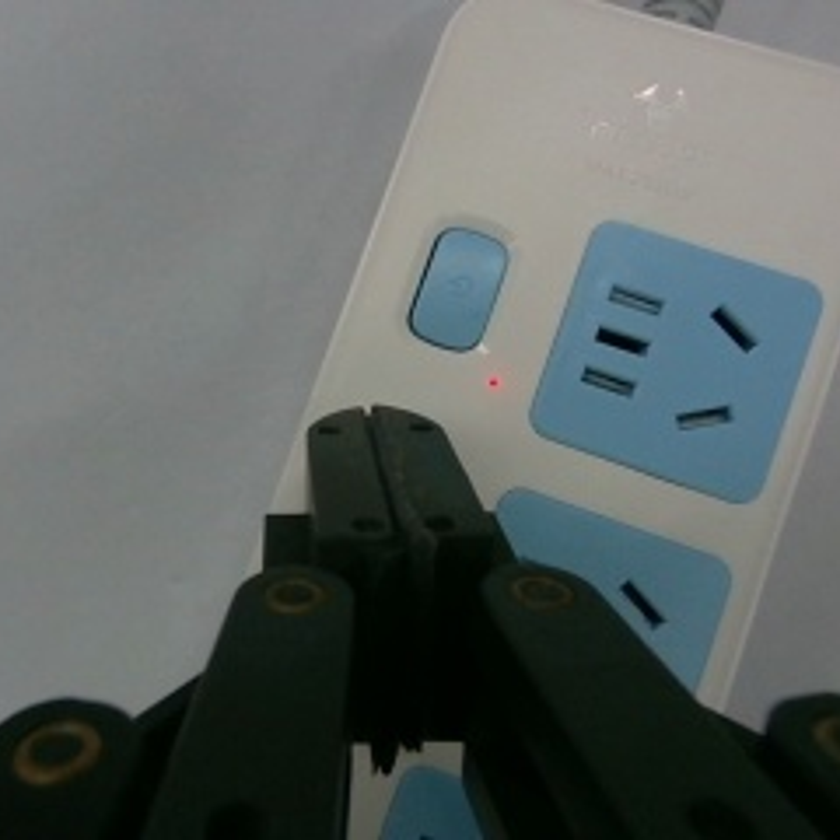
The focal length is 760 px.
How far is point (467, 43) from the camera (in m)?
0.118
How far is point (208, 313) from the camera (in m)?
0.148
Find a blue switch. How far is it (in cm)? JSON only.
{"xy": [460, 292], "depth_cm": 11.5}
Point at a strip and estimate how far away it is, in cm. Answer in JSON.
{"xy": [617, 159], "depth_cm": 11.4}
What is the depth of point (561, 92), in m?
0.116
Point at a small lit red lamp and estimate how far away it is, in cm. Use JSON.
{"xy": [495, 379], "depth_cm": 11.3}
